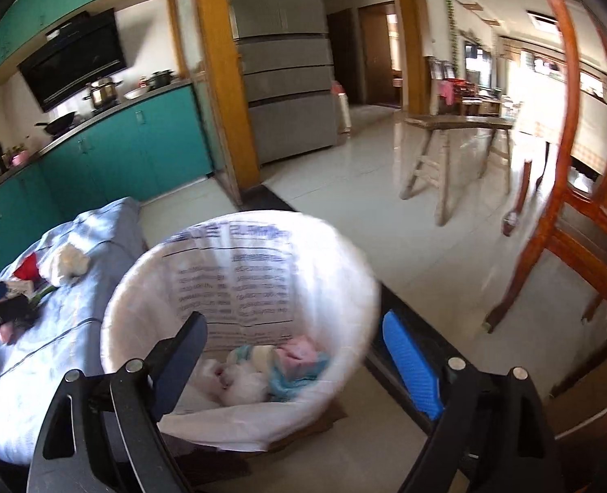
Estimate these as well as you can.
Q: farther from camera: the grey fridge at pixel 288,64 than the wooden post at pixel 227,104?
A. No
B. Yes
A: B
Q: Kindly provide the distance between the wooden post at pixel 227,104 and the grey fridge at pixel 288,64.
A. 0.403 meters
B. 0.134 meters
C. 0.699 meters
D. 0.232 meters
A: C
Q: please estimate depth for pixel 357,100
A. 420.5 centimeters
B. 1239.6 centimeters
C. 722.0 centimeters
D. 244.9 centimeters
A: A
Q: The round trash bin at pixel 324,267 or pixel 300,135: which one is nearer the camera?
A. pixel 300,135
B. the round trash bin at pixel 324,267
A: B
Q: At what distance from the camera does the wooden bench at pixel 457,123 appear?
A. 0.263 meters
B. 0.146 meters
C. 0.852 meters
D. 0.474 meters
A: C
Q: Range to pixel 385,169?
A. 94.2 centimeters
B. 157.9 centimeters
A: B
